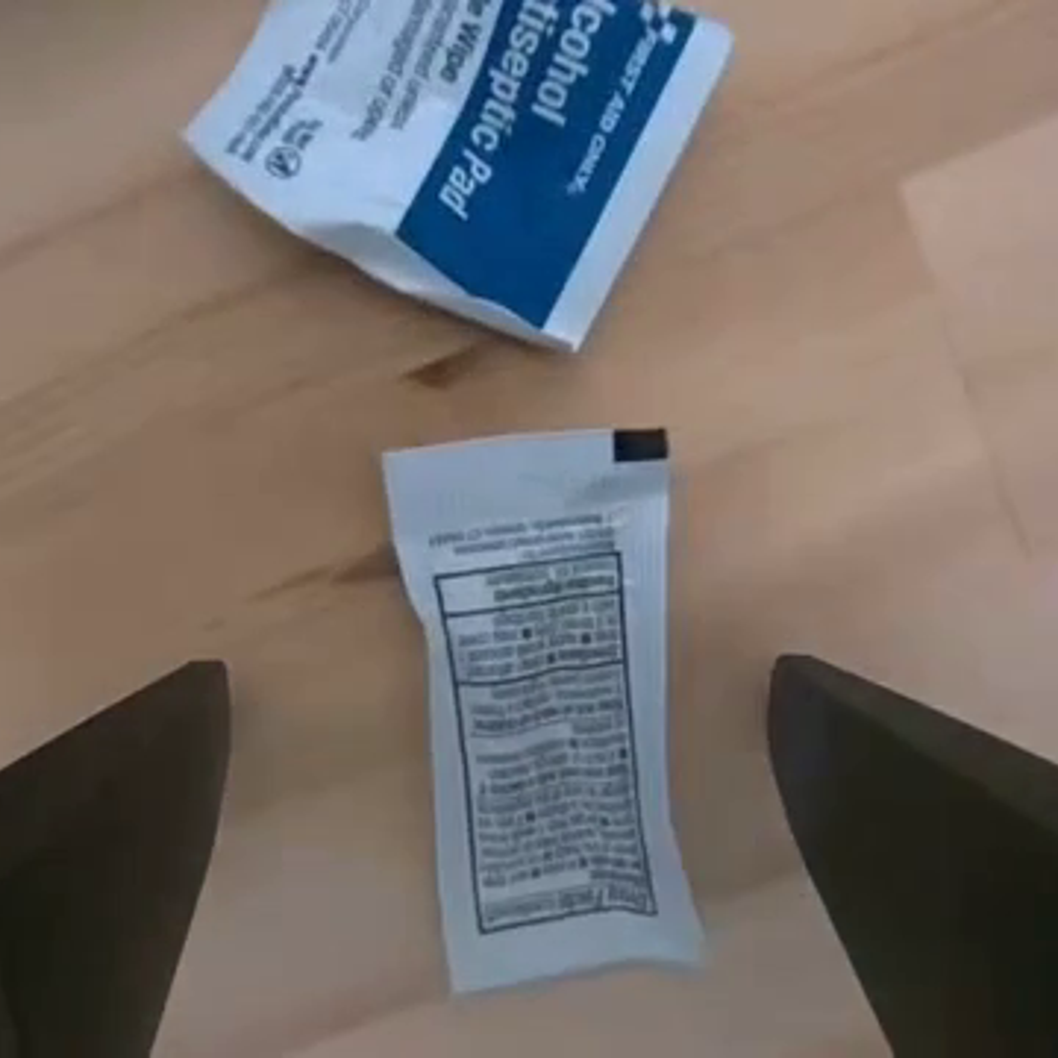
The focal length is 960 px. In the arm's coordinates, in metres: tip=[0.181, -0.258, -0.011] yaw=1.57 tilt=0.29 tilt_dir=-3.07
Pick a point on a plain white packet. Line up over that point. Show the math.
Plain white packet: at (530, 515)
Where the gripper would land: (512, 694)
Error right in the image ≈ 0.002 m
Error up in the image ≈ 0.021 m
Image right, in the arm's axes = (cos(yaw), sin(yaw)) = (cos(1.57), sin(1.57)) = (0.001, 1.000)
Image up, in the arm's axes = (-sin(yaw), cos(yaw)) = (-1.000, 0.001)
Move = error right × image right + error up × image up = 0.002 × (0.001, 1.000) + 0.021 × (-1.000, 0.001) = (-0.021, 0.002) m
Target = tip + move = (0.181, -0.258) + (-0.021, 0.002) = (0.160, -0.256) m
Length of the move = √((-0.021)² + 0.002²) = 0.021 m
Lined up before moving (within 0.02 m)? 0.021 ≥ 0.02, so no
